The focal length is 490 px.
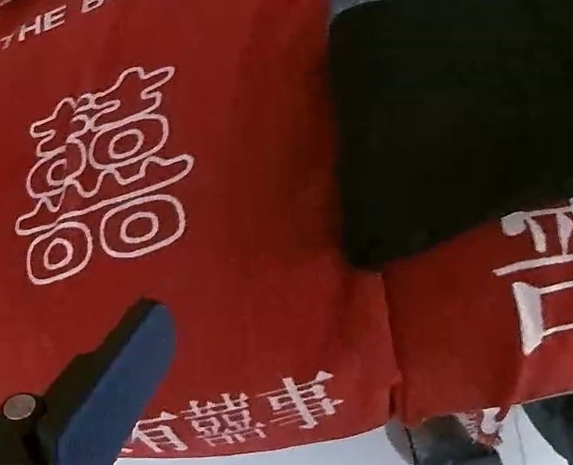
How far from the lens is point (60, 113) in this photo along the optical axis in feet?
1.421

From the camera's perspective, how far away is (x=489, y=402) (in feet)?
1.259

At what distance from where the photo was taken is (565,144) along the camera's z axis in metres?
0.283

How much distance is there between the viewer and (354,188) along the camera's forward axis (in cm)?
32.2

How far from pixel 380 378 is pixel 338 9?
289 millimetres

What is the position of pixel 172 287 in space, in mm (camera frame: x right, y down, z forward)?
(-93, 46, 390)

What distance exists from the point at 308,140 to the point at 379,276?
0.124 m

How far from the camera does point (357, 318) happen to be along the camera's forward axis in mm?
376

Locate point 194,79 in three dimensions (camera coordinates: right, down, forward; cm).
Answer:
(-8.5, -13.3, 41.9)

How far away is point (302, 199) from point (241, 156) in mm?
62

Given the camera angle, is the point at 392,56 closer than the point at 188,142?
Yes

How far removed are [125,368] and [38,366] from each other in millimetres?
380

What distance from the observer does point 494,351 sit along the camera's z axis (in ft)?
1.163

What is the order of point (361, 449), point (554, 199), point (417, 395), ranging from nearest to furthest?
point (554, 199), point (417, 395), point (361, 449)

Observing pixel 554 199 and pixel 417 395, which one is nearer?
pixel 554 199

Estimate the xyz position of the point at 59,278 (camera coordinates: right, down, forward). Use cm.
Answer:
(-20.1, 4.5, 40.1)

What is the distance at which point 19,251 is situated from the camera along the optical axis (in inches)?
16.25

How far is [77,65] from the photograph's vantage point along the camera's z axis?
1.456 ft

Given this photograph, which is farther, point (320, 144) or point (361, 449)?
point (361, 449)

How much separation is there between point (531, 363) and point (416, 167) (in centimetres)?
19.1

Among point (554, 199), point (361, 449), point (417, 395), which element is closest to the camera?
point (554, 199)

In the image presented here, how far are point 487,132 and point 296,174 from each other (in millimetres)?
156

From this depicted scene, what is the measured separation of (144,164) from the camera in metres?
0.407
